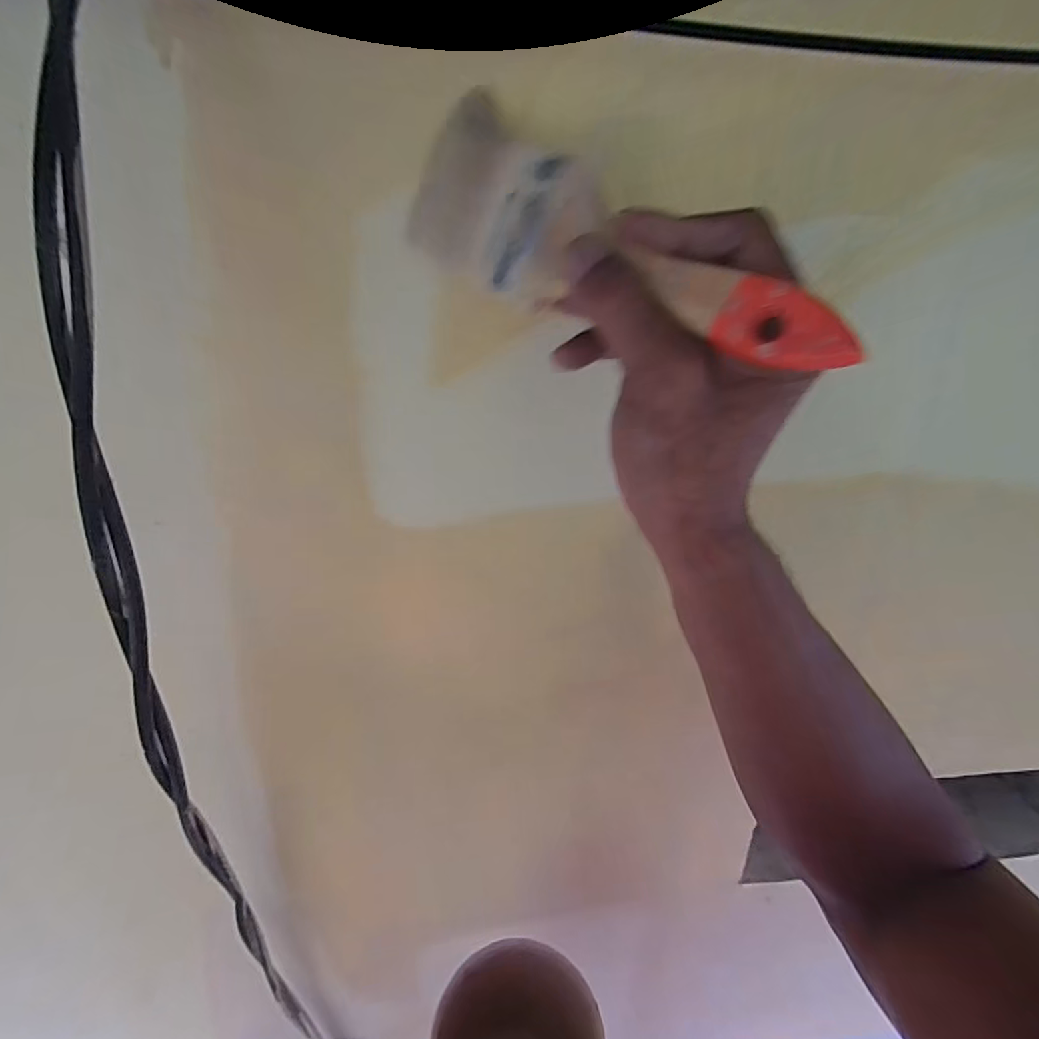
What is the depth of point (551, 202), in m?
0.19
